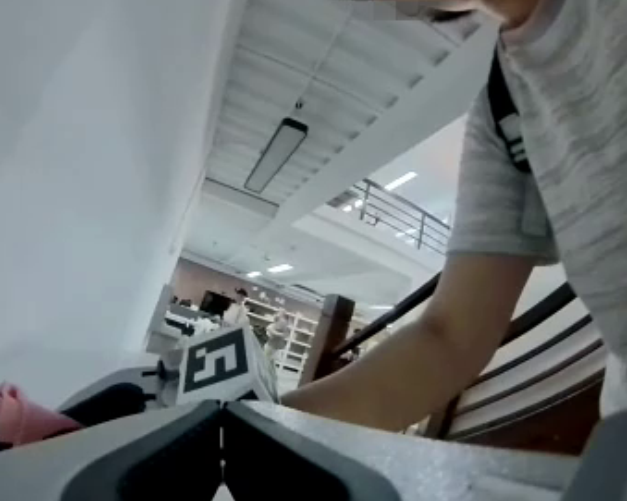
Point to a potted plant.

I can't find the potted plant in this picture.

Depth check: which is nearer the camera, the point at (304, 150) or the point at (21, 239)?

the point at (21, 239)

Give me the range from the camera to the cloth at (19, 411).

0.11m

